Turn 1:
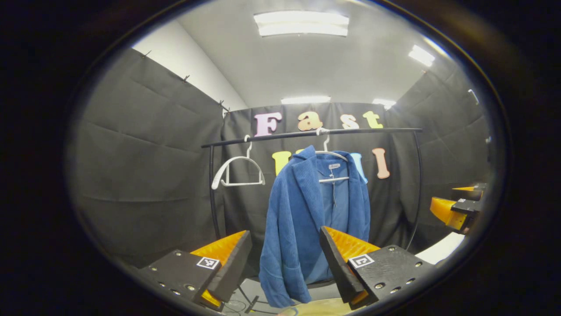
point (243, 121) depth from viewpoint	144.6 cm
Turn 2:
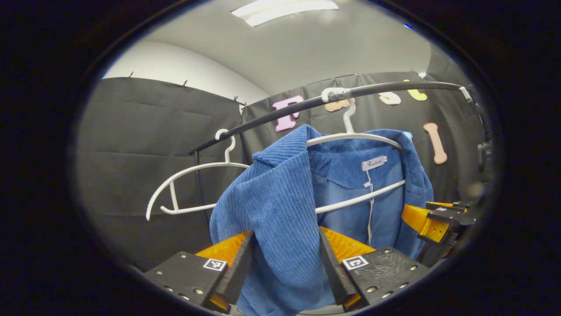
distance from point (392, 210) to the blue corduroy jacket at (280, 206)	20.8 cm
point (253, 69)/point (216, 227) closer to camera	Point (216, 227)
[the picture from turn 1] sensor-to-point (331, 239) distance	11.1 cm
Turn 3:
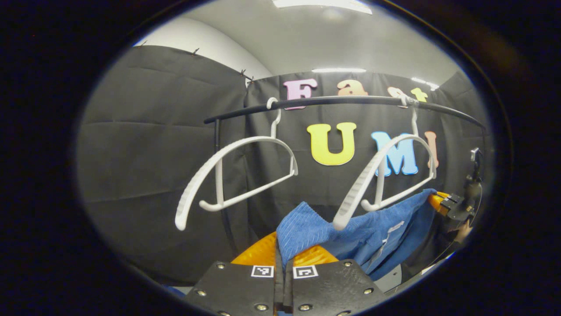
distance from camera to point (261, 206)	90.6 cm
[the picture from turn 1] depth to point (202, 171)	104.7 cm
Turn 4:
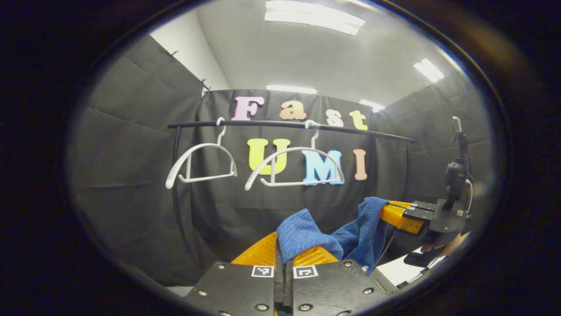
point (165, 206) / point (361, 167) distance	154.8 cm
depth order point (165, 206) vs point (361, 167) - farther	Point (361, 167)
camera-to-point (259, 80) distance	275.6 cm
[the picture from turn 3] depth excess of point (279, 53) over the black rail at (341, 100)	178.1 cm
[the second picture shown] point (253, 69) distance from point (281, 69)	56.3 cm
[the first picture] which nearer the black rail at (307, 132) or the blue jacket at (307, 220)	The blue jacket
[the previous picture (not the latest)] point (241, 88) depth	115.1 cm
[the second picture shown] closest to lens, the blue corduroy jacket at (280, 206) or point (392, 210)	The blue corduroy jacket at (280, 206)
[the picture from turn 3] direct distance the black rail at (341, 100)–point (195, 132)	83.9 cm
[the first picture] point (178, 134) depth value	84.9 cm
